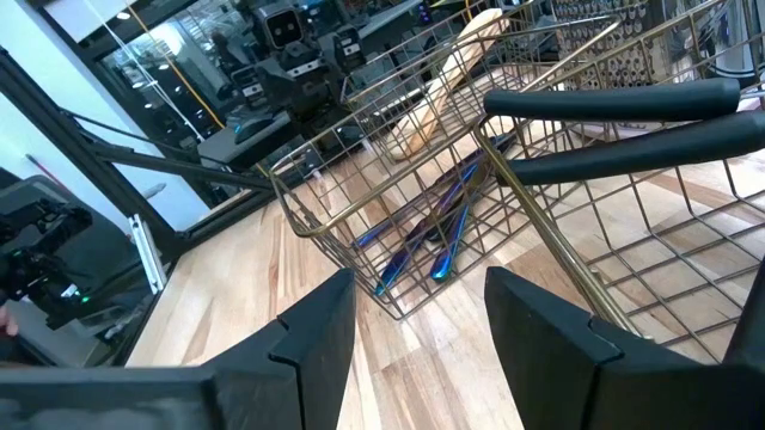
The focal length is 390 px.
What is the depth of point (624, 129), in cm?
33.7
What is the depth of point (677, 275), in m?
0.235
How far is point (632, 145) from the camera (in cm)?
18.6
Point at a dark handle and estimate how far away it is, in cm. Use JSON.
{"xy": [723, 137], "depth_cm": 16.8}
